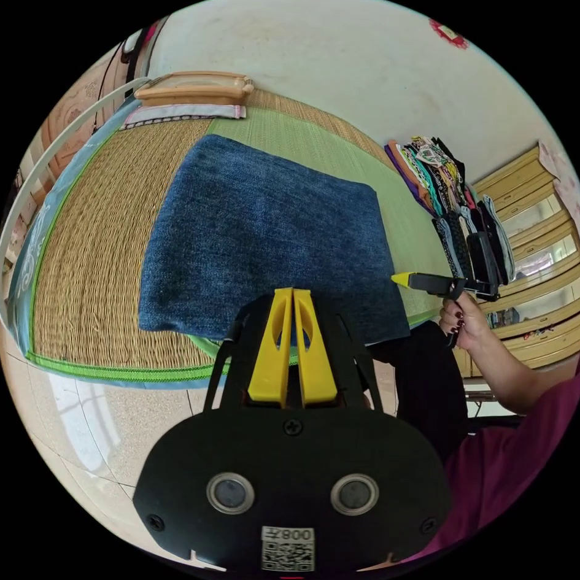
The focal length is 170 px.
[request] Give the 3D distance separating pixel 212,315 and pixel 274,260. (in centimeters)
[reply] 11.8
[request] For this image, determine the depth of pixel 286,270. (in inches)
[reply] 10.3
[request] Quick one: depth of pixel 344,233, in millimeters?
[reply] 343
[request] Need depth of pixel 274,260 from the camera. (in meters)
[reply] 0.256
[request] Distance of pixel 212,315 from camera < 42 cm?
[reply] Yes.
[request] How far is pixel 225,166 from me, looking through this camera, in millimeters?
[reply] 241
